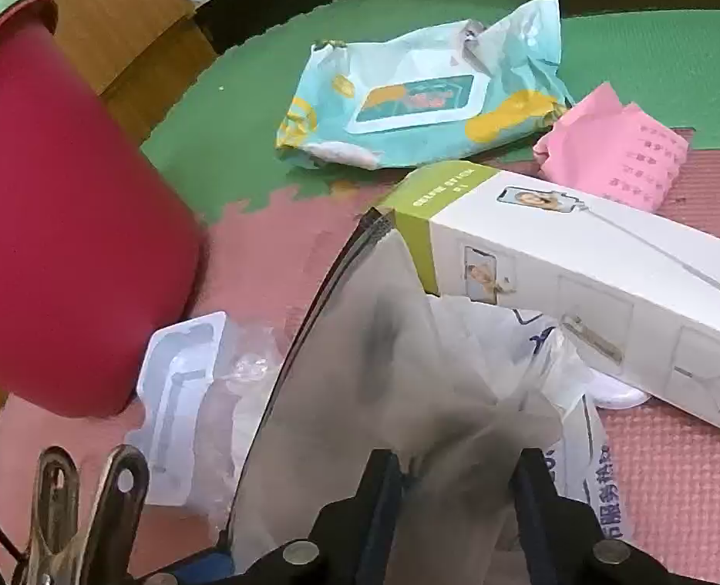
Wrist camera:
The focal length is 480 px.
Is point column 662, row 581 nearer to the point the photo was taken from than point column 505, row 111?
yes
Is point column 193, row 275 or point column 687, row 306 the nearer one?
point column 687, row 306
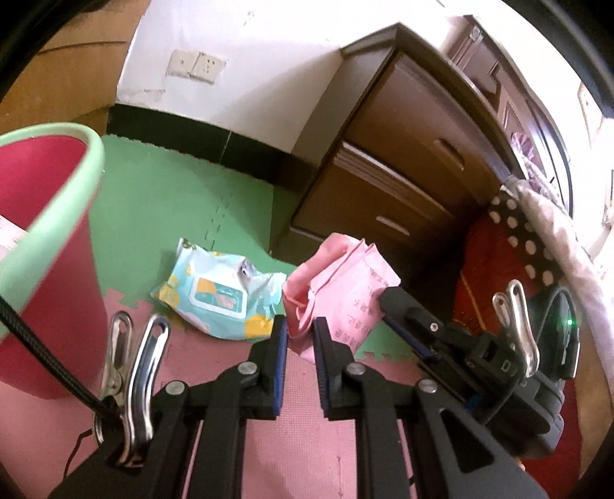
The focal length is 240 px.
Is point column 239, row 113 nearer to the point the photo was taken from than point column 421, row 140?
no
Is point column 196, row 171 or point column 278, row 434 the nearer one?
point column 278, row 434
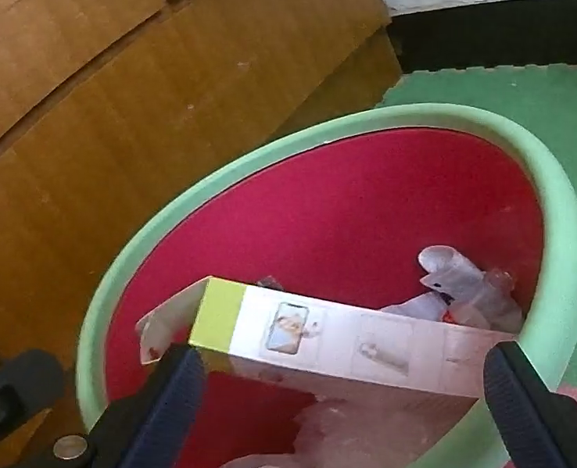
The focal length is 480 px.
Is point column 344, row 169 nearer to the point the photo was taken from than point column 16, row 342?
yes
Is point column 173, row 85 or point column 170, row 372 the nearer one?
point column 170, row 372
